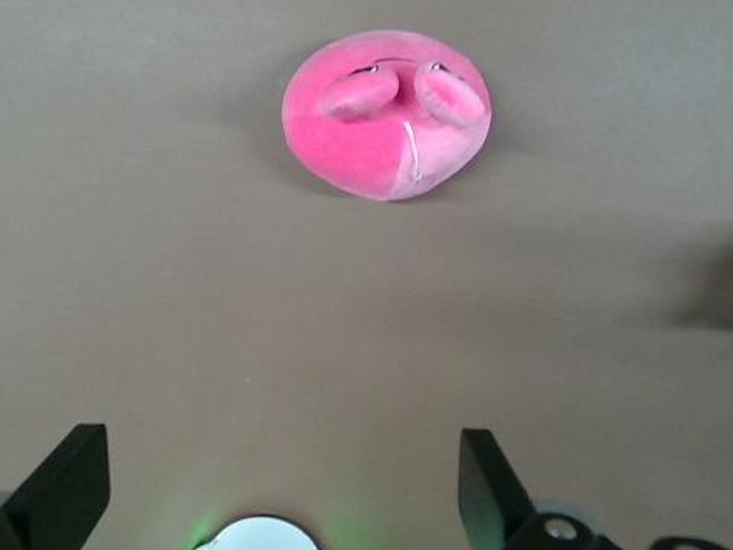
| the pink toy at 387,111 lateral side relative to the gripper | right |
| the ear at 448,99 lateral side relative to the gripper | right |
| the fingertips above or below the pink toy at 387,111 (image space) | below |
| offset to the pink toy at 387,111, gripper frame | right: 6.1 cm / up: 13.6 cm / forward: 31.6 cm |
